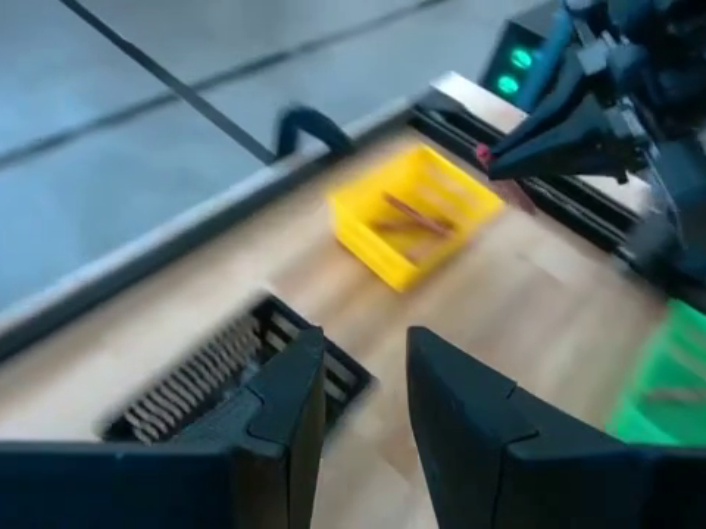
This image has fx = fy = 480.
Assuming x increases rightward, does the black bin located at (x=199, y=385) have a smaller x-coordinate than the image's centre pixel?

yes

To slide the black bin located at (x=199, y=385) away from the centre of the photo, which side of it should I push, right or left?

right

